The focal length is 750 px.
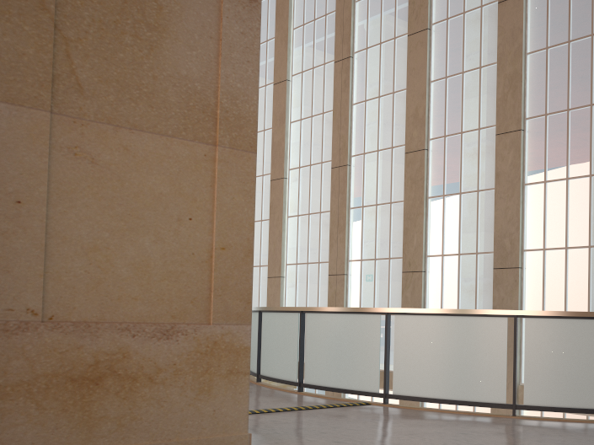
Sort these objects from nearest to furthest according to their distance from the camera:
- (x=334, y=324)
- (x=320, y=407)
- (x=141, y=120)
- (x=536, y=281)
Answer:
1. (x=141, y=120)
2. (x=320, y=407)
3. (x=334, y=324)
4. (x=536, y=281)

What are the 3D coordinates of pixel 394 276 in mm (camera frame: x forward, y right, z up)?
(22000, 2907, -1613)

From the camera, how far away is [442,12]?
2163 centimetres

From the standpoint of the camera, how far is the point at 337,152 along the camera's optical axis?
80.2ft

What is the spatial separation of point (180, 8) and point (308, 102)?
17618mm

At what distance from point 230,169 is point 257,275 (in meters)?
18.8

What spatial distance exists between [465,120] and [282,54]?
917 cm

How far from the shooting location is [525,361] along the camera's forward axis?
11.9 m

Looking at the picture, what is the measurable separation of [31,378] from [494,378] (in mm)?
7683

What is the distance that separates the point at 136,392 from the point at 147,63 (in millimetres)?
3550

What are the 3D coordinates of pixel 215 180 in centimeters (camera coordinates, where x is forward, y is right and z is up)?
(880, -94, 48)

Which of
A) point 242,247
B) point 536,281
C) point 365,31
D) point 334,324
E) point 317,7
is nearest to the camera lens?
point 242,247

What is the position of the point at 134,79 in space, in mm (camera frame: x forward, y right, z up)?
(8280, -1733, 1517)

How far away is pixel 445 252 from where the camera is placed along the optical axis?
67.4ft

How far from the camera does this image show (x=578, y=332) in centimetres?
1173

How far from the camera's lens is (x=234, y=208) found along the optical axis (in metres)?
8.89

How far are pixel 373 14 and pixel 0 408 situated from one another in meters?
19.5

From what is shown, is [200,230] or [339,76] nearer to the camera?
[200,230]

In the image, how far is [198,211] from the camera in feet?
28.3

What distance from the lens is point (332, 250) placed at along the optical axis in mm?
24143

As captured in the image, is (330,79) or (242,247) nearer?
(242,247)

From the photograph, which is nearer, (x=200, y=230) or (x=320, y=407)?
(x=200, y=230)

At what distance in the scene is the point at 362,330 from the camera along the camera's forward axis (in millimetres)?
13814
